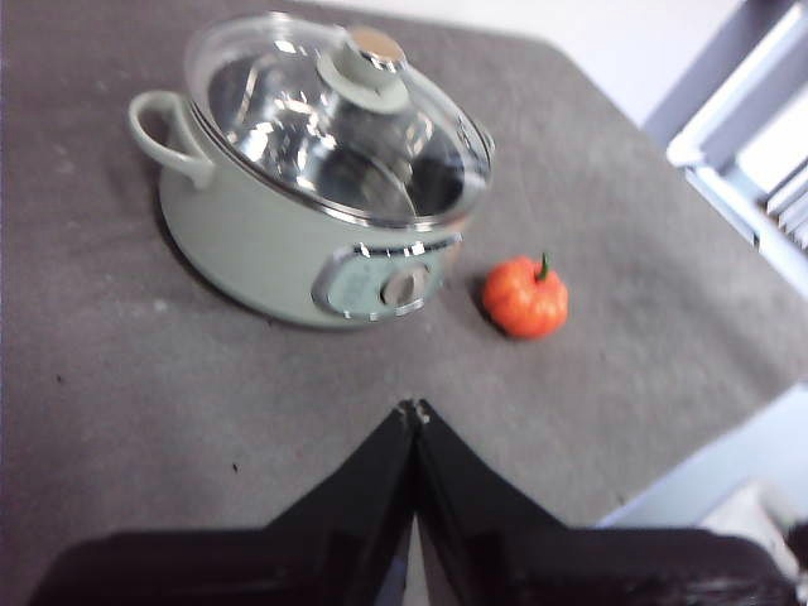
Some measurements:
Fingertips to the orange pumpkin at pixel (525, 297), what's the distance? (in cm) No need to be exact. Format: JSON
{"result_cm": 41}
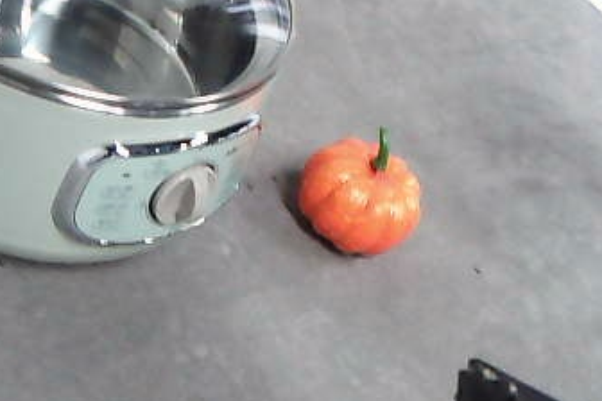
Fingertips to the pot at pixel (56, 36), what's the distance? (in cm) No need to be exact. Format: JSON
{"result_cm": 44}
